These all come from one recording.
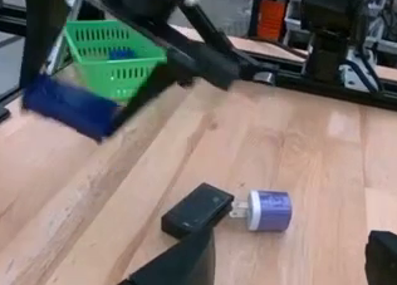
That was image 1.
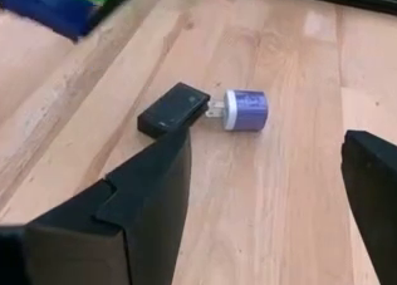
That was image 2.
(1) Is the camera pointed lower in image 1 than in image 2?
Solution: No
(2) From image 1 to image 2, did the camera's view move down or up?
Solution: Down
